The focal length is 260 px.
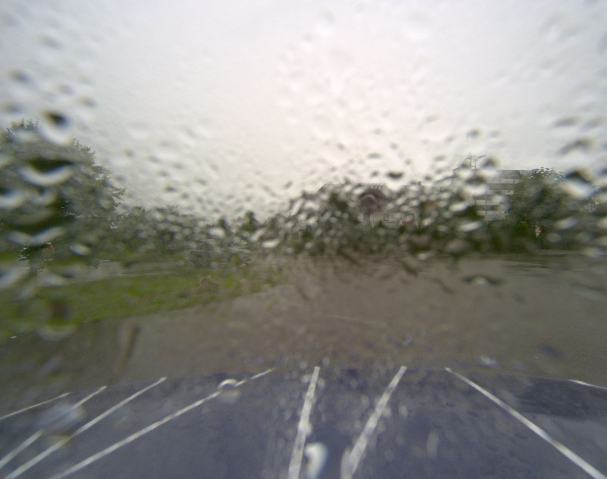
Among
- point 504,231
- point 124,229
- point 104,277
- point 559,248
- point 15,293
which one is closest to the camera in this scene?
point 124,229

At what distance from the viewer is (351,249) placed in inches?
1009

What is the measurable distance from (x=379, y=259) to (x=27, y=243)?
76.0 ft

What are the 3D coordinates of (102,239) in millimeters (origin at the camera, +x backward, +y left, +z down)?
(-9141, 6777, 2)

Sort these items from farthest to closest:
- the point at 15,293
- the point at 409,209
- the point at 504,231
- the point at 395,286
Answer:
the point at 409,209 → the point at 504,231 → the point at 15,293 → the point at 395,286

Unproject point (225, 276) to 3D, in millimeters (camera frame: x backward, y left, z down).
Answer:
(-13211, 3844, 1888)

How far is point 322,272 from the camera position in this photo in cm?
1306

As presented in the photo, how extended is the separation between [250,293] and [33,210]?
6.53 meters

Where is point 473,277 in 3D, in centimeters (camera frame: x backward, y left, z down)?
(-1016, -708, 157)

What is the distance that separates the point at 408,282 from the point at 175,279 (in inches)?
447

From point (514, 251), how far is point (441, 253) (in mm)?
6092

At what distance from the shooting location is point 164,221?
104ft

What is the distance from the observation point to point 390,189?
5132 cm

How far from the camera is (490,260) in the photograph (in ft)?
73.3

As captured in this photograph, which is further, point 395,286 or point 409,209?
point 409,209

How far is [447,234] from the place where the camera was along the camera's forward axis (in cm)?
2330

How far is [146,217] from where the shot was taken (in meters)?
36.3

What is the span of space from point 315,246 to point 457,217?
14668 millimetres

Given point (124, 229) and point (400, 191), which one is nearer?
point (124, 229)

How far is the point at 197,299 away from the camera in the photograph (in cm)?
698

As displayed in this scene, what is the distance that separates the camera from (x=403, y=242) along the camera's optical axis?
79.8 feet

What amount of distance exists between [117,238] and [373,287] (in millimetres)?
10226

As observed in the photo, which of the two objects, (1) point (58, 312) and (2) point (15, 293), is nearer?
(1) point (58, 312)
